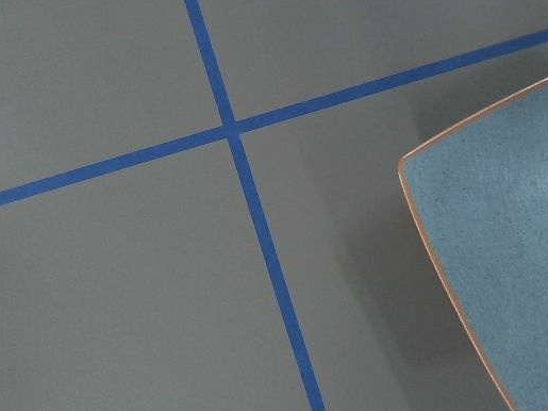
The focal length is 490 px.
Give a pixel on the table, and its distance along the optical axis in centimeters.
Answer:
(117,321), 37.3 centimeters

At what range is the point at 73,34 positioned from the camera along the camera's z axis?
384 millimetres

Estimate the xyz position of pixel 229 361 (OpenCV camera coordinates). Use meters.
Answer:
(-0.033, 0.117, 0.373)

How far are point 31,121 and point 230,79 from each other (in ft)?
0.50

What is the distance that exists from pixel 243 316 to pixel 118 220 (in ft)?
0.39

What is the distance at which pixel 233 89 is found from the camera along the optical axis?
1.257 ft

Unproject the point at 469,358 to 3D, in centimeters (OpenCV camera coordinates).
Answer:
(15.1, 11.8, 37.5)

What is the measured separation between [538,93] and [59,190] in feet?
1.15

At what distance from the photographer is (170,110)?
1.253 ft

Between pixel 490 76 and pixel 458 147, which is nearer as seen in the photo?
pixel 458 147

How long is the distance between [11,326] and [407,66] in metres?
0.36

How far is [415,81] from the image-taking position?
1.261 ft

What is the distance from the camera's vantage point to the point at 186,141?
1.249 ft

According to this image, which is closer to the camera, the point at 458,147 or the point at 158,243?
the point at 458,147

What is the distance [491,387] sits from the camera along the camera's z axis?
37.5 centimetres

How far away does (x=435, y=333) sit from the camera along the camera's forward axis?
376mm

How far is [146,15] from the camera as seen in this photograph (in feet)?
1.26
